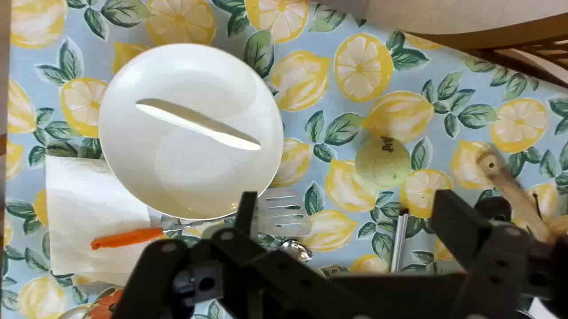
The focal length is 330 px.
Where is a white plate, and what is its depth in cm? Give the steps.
Pixel: (187, 185)
Opposite edges: (119, 180), (262, 81)
Size in pixels = √((262 − 119)² + (180 − 81)²) = 174 px
Actual size ≈ 21.6 cm
Distance from the camera = focal length × actual size ÷ size in pixels = 330 × 21.6 ÷ 174 = 41.0 cm
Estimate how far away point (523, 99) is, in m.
0.421
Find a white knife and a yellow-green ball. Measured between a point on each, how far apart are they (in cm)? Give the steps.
White knife: at (199, 126), depth ≈ 41.3 cm
Yellow-green ball: at (382, 162), depth ≈ 41.2 cm
Offset across the image ≈ 23.6 cm
Depth offset = 41.3 − 41.2 = 0.1 cm
Total distance = √(offset across the image² + depth offset²) = √(23.6² + 0.1²) = 23.6 cm
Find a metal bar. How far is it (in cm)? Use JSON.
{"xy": [399, 242], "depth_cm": 48.0}
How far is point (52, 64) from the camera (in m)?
0.387
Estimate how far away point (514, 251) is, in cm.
10.6
